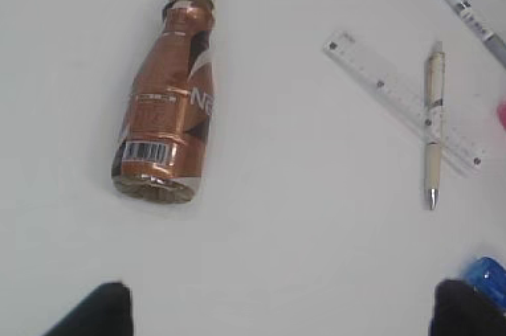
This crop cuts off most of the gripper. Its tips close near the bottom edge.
[INFO] distance, fingertips to the blue sharpener: 411 millimetres.
[INFO] end effector to the ruler axial: 410 millimetres.
[INFO] the ruler left/right of gripper: Right.
